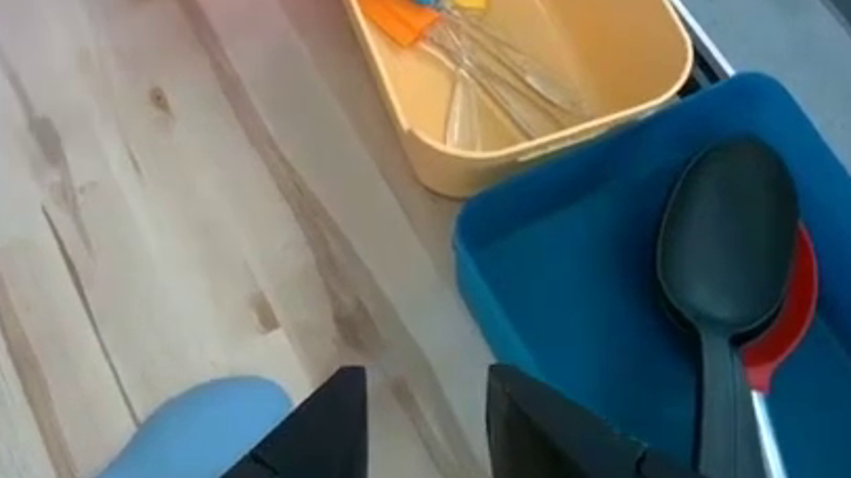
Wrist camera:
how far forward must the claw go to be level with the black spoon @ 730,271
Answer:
22.0 centimeters.
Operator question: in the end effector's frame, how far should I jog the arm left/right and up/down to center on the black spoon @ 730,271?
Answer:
Right: 16.4 centimeters; down: 5.5 centimeters.
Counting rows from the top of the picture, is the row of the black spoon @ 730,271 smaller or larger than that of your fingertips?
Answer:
Smaller.
